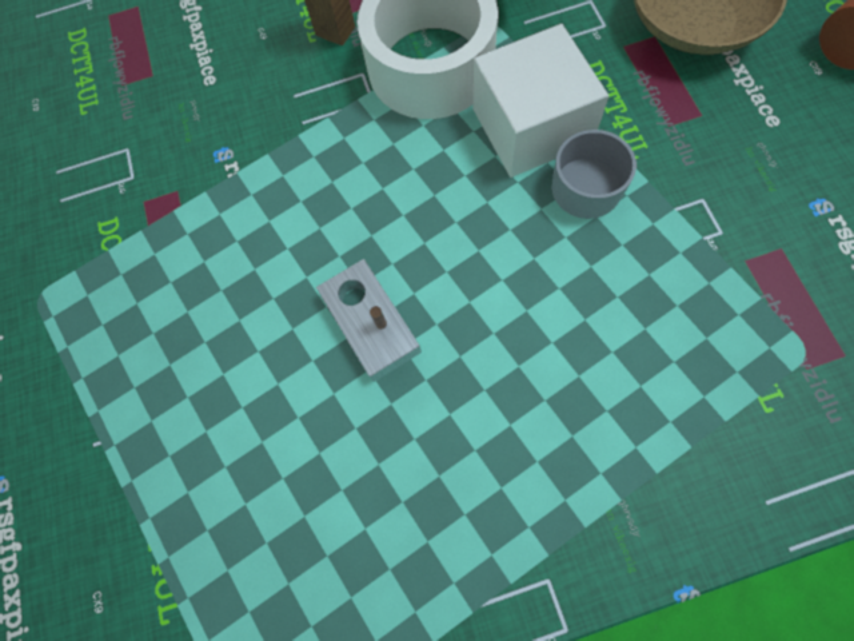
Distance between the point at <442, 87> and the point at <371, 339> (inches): 7.4
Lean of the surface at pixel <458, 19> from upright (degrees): 0
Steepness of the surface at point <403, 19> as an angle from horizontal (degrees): 90
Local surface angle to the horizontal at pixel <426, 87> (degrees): 90
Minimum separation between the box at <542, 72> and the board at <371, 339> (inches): 4.8
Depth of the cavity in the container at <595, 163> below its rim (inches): 1.1
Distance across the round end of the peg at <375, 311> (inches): 0.3
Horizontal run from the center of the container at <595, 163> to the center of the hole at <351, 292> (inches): 7.2
